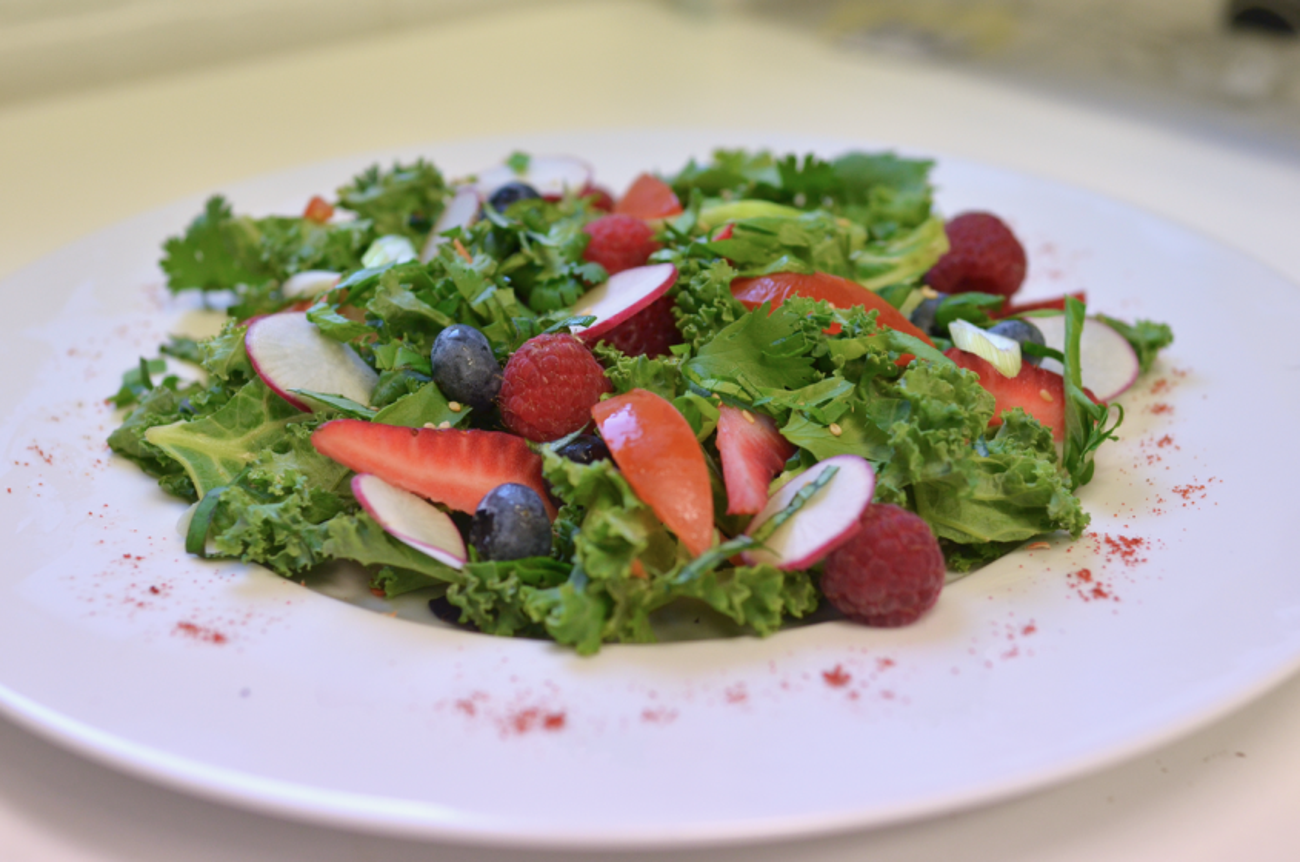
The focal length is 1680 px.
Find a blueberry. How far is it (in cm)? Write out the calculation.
Location: (466, 367)
Endpoints: (446, 328), (486, 408)
Apparent size = √((486 - 446)² + (408 - 328)²) = 89 px
True size ≈ 1.5 cm
Distance from the camera = focal length · true size / apparent size = 1680 · 1.5 / 89 = 28.3 cm
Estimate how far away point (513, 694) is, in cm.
23.5
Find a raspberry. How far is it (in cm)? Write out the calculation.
Location: (885, 568)
Endpoints: (845, 614), (925, 522)
Apparent size = √((925 - 845)² + (614 - 522)²) = 122 px
True size ≈ 1.8 cm
Distance from the camera = focal length · true size / apparent size = 1680 · 1.8 / 122 = 24.8 cm
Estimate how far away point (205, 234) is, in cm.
35.5
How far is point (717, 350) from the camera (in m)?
0.29
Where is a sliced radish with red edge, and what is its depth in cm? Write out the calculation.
Location: (814, 514)
Endpoints: (748, 564), (870, 467)
Apparent size = √((870 - 748)² + (564 - 467)²) = 156 px
True size ≈ 2.4 cm
Distance from the camera = focal length · true size / apparent size = 1680 · 2.4 / 156 = 25.8 cm
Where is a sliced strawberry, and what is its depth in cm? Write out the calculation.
Location: (434, 459)
Endpoints: (311, 441), (539, 477)
Apparent size = √((539 - 311)² + (477 - 441)²) = 231 px
True size ≈ 3.7 cm
Distance from the camera = focal length · true size / apparent size = 1680 · 3.7 / 231 = 26.9 cm
